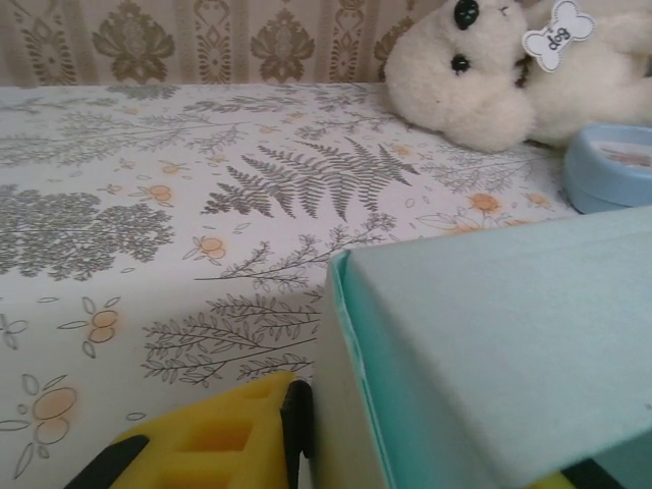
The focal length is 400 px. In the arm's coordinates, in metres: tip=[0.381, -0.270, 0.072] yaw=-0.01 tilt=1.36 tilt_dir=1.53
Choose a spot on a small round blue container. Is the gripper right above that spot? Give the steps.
Small round blue container: pixel (607, 160)
Where the gripper would land: (337, 390)
Offset right in the image ≈ 0.181 m
Offset up in the image ≈ 0.182 m
Image right, in the arm's axes = (cos(yaw), sin(yaw)) = (cos(-0.01), sin(-0.01)) = (1.000, -0.010)
Image up, in the arm's axes = (-sin(yaw), cos(yaw)) = (0.010, 1.000)
Move = offset right · image right + offset up · image up = 0.181 · (1.000, -0.010) + 0.182 · (0.010, 1.000) = (0.183, 0.180) m
Target = tip + move = (0.381, -0.270) + (0.183, 0.180) = (0.564, -0.090) m
Length of the move = √(0.183² + 0.180²) = 0.257 m
Lined up (within 0.02 m)? 0.257 ≥ 0.02, so no
